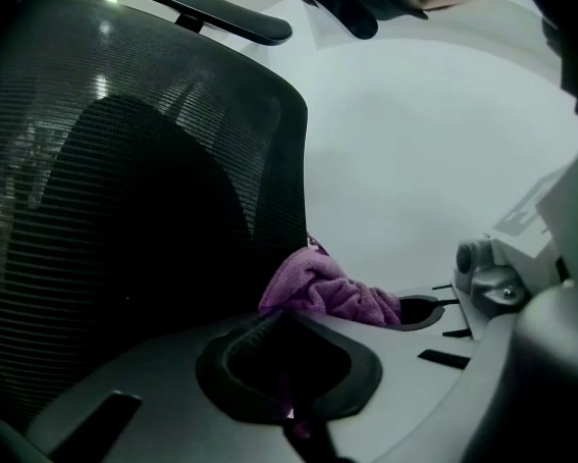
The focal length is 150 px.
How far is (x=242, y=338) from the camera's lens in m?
0.069

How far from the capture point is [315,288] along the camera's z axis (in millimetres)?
121

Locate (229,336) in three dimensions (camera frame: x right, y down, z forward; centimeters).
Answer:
(-3.1, 5.7, 7.0)

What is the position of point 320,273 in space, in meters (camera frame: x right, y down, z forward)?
(0.027, 0.036, 0.127)

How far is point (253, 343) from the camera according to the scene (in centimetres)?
7.6

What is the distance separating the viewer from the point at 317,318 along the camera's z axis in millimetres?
94

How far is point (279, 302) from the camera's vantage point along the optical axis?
0.379 ft

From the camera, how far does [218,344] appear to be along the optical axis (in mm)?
62

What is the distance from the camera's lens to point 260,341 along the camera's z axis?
0.081m

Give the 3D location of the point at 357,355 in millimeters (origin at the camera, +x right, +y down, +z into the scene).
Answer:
(30, 54, 53)

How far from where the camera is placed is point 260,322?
8.7cm

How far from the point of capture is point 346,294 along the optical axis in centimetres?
11.8
